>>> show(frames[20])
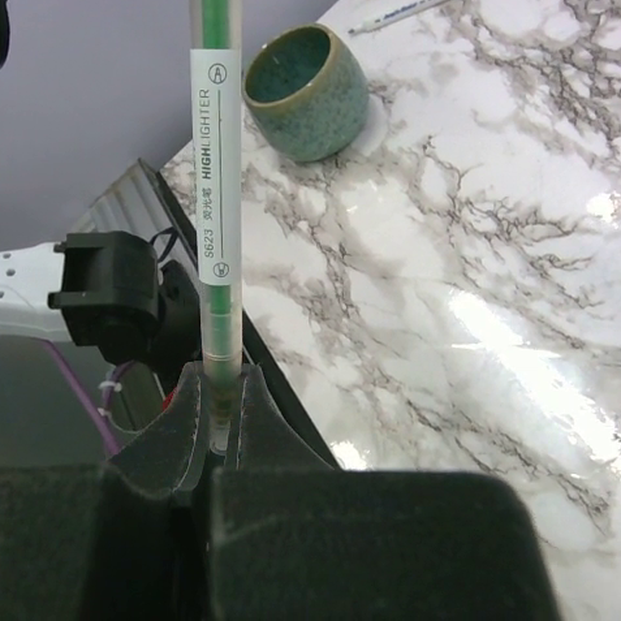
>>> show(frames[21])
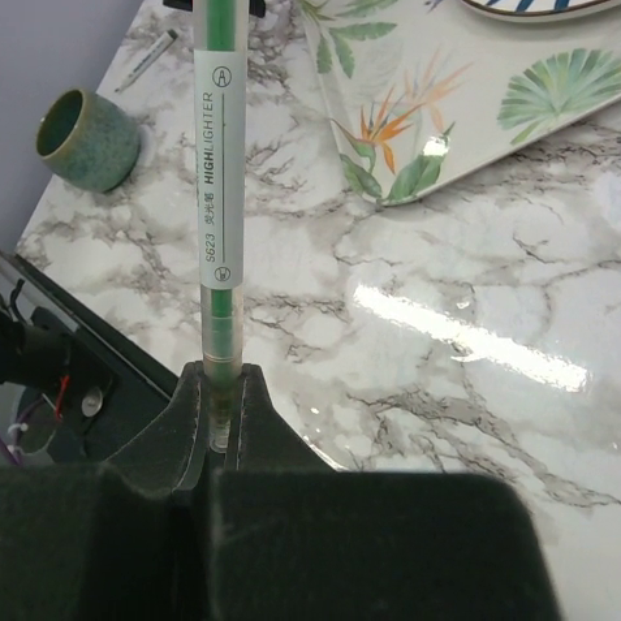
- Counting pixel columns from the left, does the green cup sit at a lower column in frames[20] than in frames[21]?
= no
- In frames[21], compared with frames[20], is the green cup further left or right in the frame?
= left
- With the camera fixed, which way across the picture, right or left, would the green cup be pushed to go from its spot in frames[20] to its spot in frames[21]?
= left
